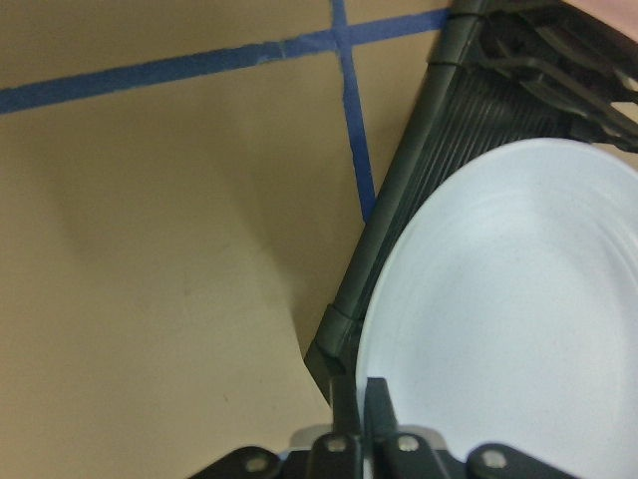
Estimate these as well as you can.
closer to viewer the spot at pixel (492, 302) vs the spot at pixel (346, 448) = spot at pixel (346, 448)
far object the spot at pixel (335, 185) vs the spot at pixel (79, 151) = spot at pixel (335, 185)
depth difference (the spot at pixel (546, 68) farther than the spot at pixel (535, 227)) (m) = 0.033
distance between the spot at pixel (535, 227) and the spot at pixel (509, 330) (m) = 0.047
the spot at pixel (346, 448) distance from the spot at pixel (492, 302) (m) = 0.115
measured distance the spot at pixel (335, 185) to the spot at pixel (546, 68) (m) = 0.126
